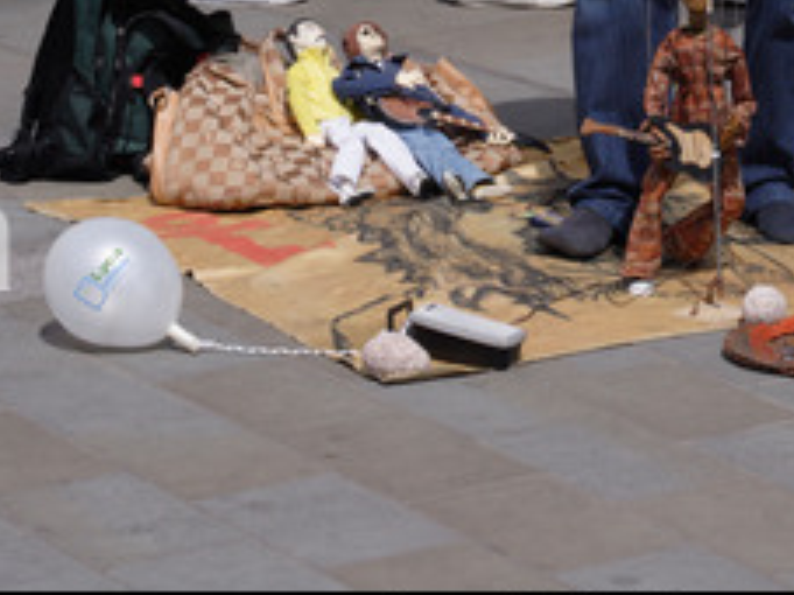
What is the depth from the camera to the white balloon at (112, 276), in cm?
526.2
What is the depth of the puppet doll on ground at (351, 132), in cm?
637.3
